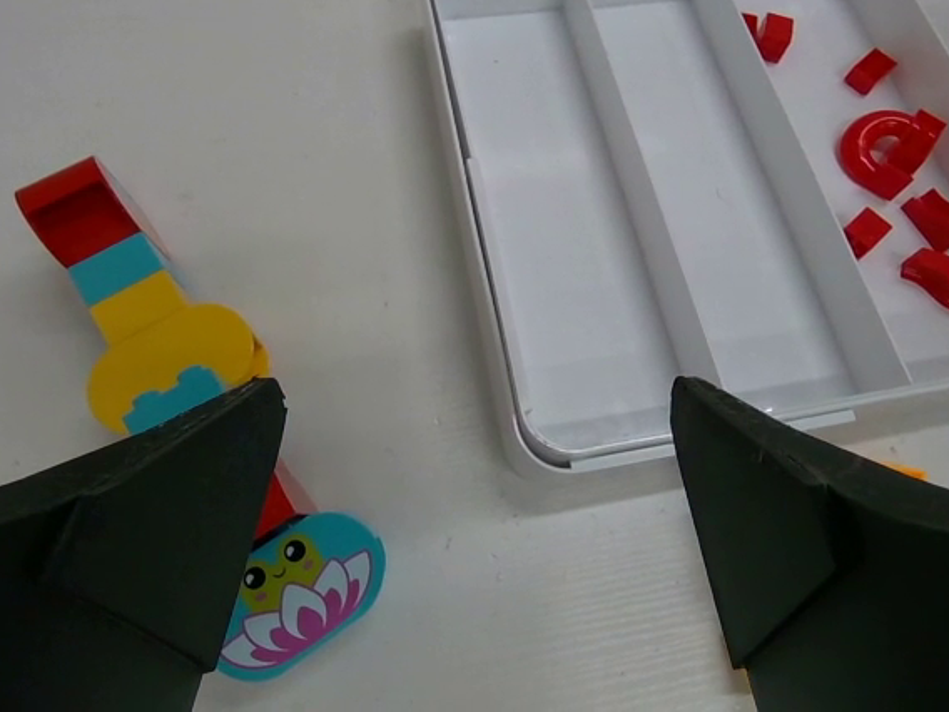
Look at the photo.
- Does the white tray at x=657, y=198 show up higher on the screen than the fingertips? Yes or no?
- Yes.
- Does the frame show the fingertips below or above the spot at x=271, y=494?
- In the frame, the fingertips are above the spot at x=271, y=494.
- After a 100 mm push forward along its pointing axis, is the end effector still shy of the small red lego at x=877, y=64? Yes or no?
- Yes.
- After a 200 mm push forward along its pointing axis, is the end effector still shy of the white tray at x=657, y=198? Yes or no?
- No.
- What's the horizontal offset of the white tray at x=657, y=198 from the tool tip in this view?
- 79 mm right to line up with the white tray at x=657, y=198.
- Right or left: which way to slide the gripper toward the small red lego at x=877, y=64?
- For the small red lego at x=877, y=64, it's right.
